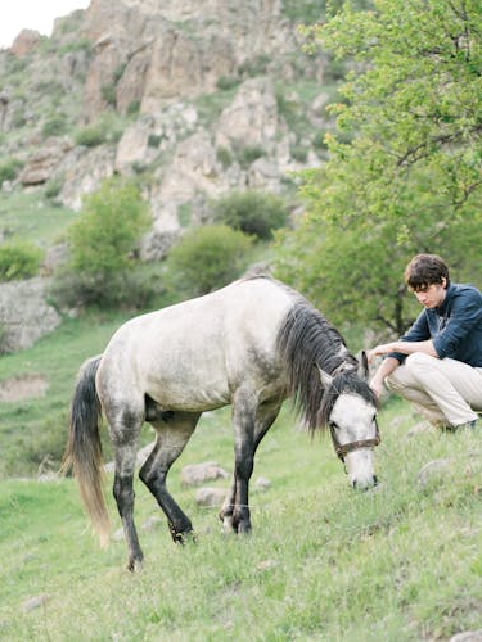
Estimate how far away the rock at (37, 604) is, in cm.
852.3
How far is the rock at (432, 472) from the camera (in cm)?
631.6
